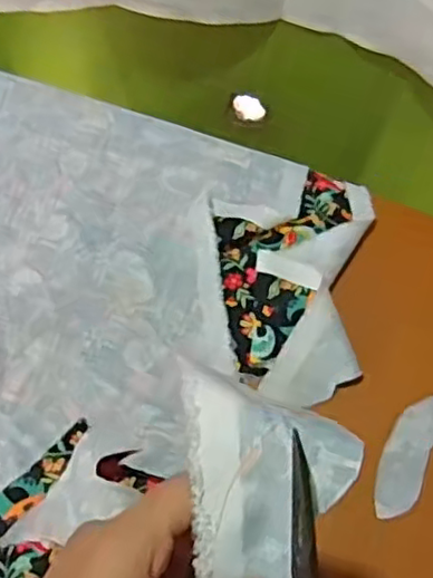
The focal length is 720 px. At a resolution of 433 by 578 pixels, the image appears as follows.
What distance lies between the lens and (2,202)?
646 mm

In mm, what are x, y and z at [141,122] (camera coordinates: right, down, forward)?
(-73, -161, 684)

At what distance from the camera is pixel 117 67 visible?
1044mm

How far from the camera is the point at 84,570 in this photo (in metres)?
0.249

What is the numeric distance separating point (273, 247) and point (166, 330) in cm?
12.2

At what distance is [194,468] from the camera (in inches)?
10.74

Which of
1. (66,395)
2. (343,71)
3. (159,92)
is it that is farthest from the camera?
(159,92)

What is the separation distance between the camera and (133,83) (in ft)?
3.459

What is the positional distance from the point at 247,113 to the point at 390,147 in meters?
0.209

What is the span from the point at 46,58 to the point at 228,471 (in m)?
0.998

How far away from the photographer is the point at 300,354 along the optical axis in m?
0.583

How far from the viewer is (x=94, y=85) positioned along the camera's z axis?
1.099 m

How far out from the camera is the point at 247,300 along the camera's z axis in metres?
0.610

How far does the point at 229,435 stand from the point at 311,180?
1.396 feet

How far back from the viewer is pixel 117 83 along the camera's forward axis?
1.070 m

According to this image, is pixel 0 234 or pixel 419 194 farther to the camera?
pixel 419 194

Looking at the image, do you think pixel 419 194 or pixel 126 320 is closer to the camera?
pixel 126 320

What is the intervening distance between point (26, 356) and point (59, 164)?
7.60 inches

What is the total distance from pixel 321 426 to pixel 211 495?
0.056m

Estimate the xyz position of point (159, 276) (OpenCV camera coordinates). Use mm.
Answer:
(-49, -11, 612)

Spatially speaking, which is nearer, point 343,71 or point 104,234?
point 104,234

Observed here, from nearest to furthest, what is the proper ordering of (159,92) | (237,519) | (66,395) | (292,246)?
(237,519) < (66,395) < (292,246) < (159,92)

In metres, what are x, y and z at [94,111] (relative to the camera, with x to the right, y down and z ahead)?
(-0.119, -0.174, 0.693)
